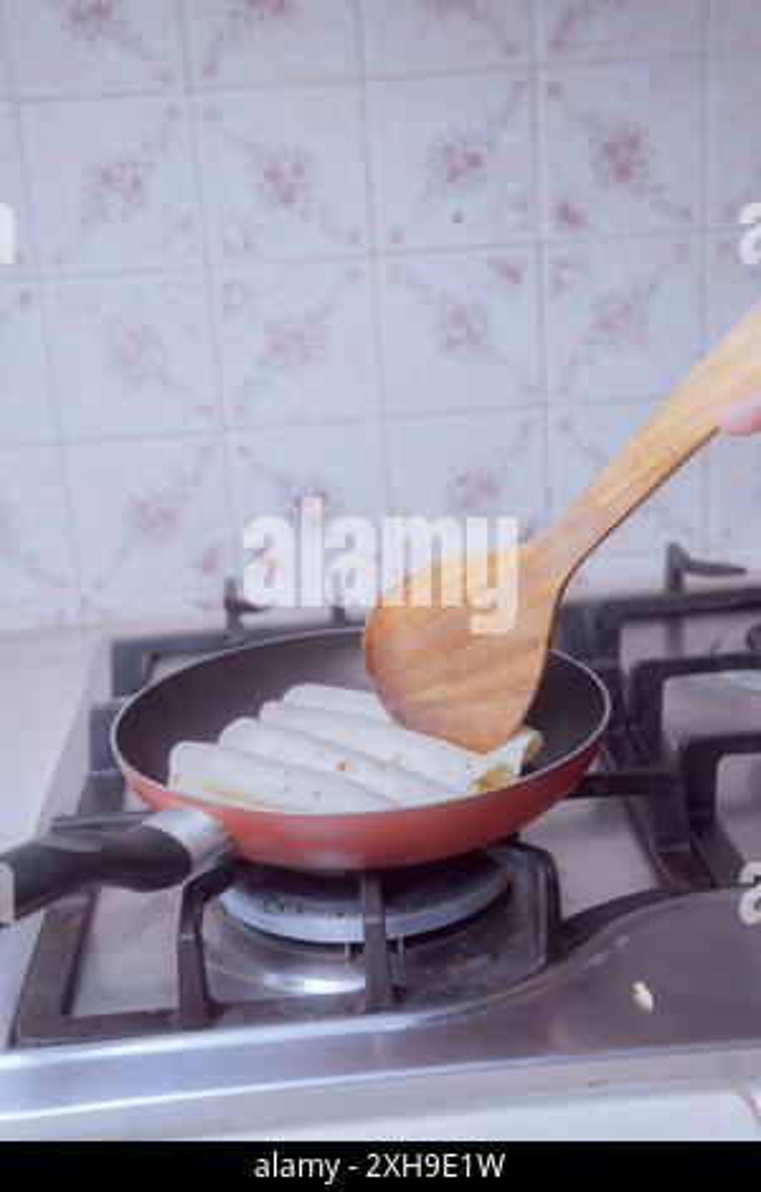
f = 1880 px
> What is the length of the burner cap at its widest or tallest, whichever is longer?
11.3cm
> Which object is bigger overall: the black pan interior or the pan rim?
the black pan interior
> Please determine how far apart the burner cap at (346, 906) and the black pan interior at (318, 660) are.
24.5cm
